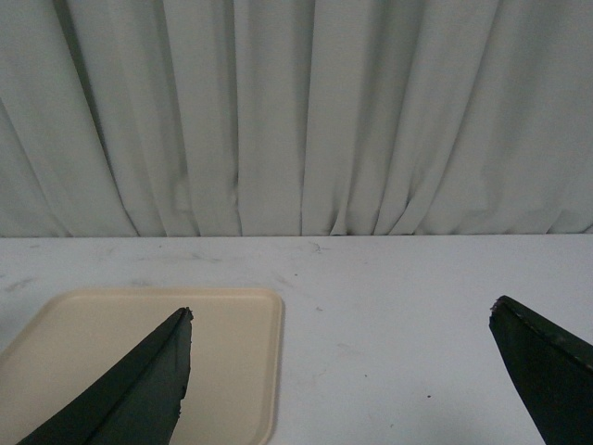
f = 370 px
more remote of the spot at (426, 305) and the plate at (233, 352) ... the spot at (426, 305)
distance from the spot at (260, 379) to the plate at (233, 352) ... 2 inches
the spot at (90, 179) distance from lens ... 22 inches
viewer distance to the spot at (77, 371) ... 16 inches
